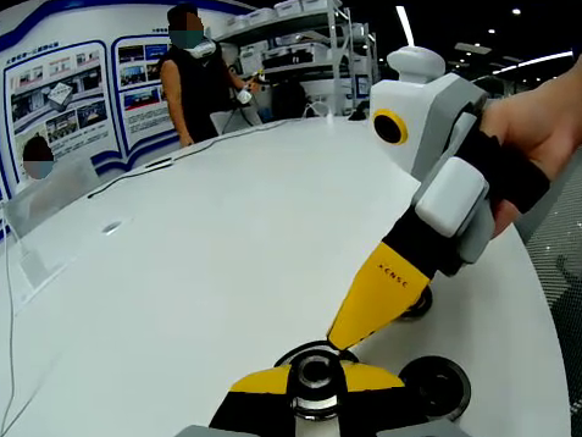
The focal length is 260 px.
Of the surface at x=388, y=162 and the surface at x=269, y=210, the one sitting further away is the surface at x=388, y=162.
From the lens, the surface at x=156, y=433 is about 96mm away.
Looking through the camera, the surface at x=443, y=104 is about 115mm away.
Relative to the camera, the surface at x=198, y=424 sits at a depth of 105mm.
The camera depth at the surface at x=333, y=217 is 305mm.
The range from the camera to the surface at x=500, y=371 is 98mm.
A string stretched from the surface at x=333, y=217 to the surface at x=156, y=433 would measure 277mm.
